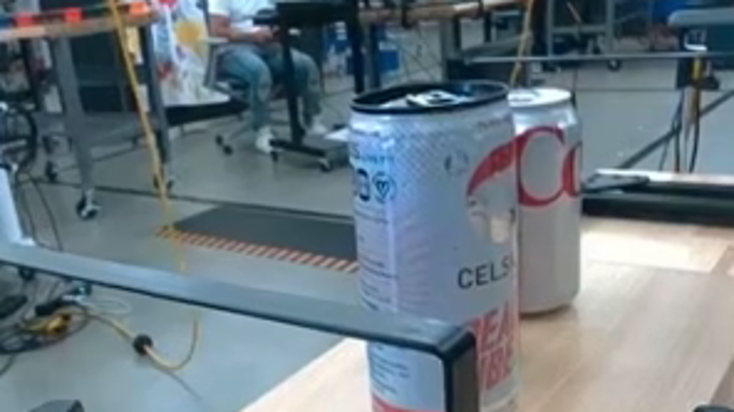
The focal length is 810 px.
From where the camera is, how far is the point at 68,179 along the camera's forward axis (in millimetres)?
4561

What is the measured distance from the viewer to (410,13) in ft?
14.387

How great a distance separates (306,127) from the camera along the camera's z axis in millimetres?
4896

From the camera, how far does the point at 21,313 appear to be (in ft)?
9.868

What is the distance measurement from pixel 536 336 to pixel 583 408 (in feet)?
0.267

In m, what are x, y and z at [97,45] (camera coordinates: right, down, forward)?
(-1.498, -0.877, 4.474)

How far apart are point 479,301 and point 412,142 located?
6.3 centimetres

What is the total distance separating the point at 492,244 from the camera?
0.937ft

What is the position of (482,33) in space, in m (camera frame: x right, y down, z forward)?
(0.648, -0.975, 4.810)

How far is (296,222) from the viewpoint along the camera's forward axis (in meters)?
3.458

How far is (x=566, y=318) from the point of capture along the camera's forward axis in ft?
1.535

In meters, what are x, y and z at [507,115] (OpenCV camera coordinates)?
(0.047, -0.030, 0.285)

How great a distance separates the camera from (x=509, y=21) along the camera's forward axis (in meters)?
4.809

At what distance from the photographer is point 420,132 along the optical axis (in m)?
0.268
